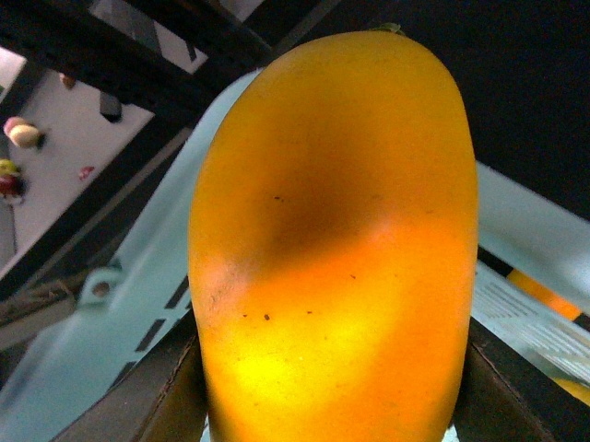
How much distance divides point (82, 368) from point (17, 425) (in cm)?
3.8

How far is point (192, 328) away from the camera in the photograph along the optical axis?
3.13 inches

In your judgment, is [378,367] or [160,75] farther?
[160,75]

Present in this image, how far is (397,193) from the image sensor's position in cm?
6.3

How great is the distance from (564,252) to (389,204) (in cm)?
7.8

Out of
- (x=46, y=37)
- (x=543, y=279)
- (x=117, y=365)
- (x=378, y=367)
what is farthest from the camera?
(x=46, y=37)

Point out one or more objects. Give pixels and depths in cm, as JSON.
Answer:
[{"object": "mango", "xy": [332, 250], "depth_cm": 6.3}]

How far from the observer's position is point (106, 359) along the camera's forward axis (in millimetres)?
184

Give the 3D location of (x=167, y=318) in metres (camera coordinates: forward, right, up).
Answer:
(0.199, -0.070, -0.051)

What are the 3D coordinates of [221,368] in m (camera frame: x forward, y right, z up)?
(0.070, -0.014, -0.027)

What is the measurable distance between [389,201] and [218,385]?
48mm

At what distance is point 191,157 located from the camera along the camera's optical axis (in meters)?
0.171

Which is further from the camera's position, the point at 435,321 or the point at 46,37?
the point at 46,37

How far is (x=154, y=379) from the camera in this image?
0.216ft

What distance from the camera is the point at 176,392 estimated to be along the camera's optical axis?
6.6 centimetres

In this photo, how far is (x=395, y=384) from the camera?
0.065 metres

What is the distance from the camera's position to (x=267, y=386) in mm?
65

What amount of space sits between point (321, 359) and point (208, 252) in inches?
1.14
